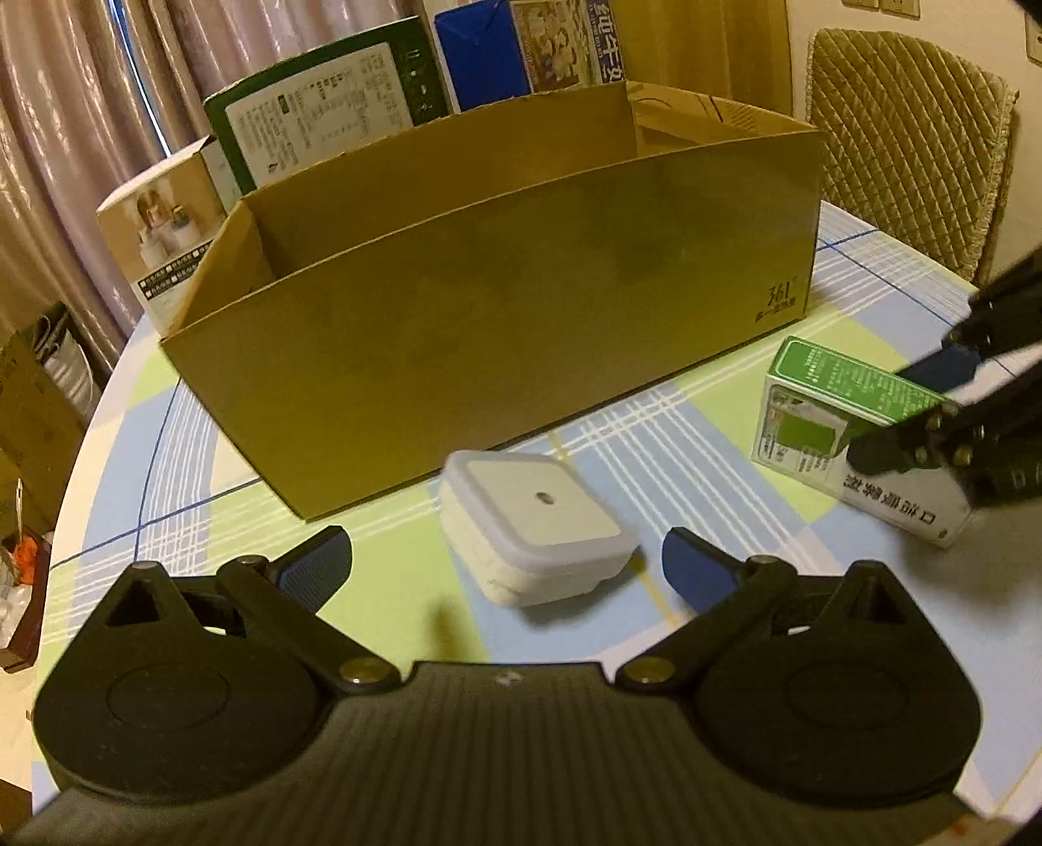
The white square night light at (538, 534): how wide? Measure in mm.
I'd say 75 mm.
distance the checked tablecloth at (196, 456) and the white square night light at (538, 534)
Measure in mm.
Looks like 285 mm.
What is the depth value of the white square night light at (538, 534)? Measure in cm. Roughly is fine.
I'd estimate 16 cm.
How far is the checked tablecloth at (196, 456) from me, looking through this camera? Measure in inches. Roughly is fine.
I'd say 12 in.
